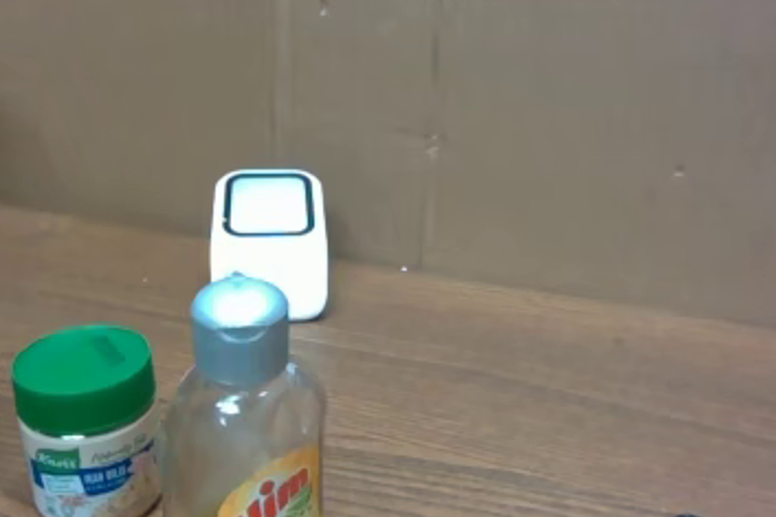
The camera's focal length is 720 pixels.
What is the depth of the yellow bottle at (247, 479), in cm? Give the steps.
True size ≈ 5.4 cm
Edges: (163, 479), (322, 479)
Size in the image = 322 − 163 = 159 px
Depth = focal length × true size / size in the image = 720 × 5.4 / 159 = 24.5 cm
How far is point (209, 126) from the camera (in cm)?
69.2
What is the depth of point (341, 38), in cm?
60.6
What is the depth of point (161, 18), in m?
0.669
